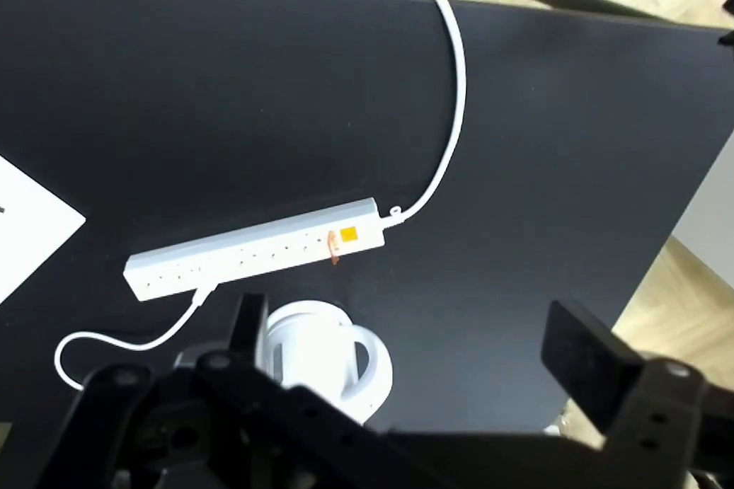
What's the camera's distance to the long white power strip at (x=338, y=231)? [inches]
Around 24.4 inches
How long does the long white power strip at (x=338, y=231) measure from end to end? [inches]
Around 12.8 inches
teleop here, will the long white power strip at (x=338, y=231) fit between the pads at 1 inch open? Yes or no?
No
